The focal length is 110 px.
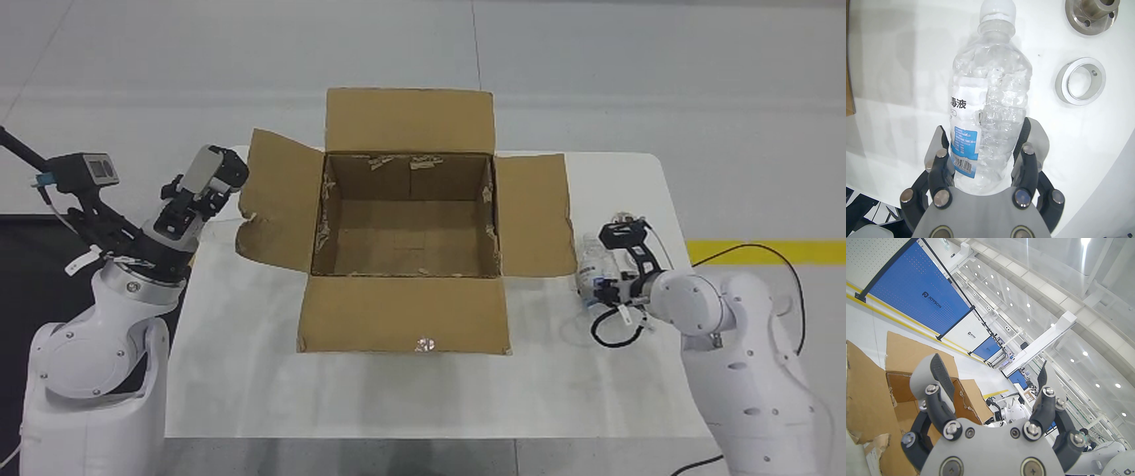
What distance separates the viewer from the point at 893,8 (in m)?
0.123

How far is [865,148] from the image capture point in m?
0.186
